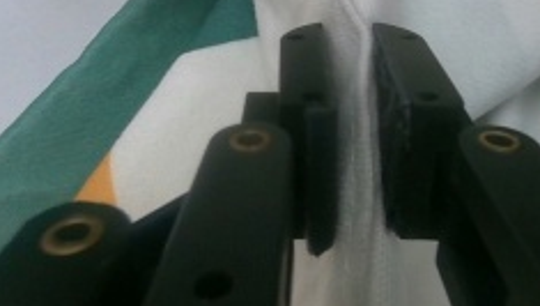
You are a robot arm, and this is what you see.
the point at (322, 63) distance from lens - 9.2 cm
farther one between the point at (338, 3) and the point at (166, 14) - the point at (166, 14)
the point at (187, 215) / the point at (338, 3) distance - 6.3 cm
depth to the point at (348, 164) - 8.8 cm
